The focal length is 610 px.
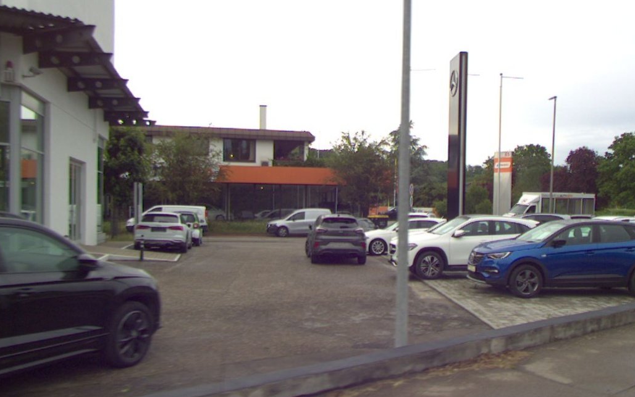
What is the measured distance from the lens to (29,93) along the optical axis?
14.9 m

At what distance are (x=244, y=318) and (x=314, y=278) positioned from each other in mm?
5929

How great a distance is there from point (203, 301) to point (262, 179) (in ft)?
114

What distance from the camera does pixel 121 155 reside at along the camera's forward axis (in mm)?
27223

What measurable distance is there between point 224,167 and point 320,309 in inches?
1396

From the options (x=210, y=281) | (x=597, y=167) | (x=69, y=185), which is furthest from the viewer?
(x=597, y=167)

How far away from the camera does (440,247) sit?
15.5 meters

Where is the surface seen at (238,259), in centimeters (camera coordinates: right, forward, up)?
(-244, 1925, -185)

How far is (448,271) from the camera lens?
1671 centimetres

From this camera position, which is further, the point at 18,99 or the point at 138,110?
the point at 138,110

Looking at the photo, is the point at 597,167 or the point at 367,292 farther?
the point at 597,167

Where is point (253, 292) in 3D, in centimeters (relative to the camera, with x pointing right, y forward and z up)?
(-128, 1238, -183)

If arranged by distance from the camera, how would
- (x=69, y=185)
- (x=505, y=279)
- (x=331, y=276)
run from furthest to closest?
(x=69, y=185)
(x=331, y=276)
(x=505, y=279)

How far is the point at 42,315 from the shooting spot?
553 centimetres

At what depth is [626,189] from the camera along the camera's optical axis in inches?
2665

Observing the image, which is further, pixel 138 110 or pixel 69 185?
pixel 138 110

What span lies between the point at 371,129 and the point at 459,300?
33056mm

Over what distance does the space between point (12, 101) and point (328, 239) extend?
919 cm

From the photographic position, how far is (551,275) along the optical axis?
494 inches

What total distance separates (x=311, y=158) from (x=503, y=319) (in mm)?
37876

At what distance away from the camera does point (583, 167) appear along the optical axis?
7111 cm

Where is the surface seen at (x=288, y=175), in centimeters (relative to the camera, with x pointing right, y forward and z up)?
(-210, 4602, 167)

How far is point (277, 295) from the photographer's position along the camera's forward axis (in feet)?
39.8
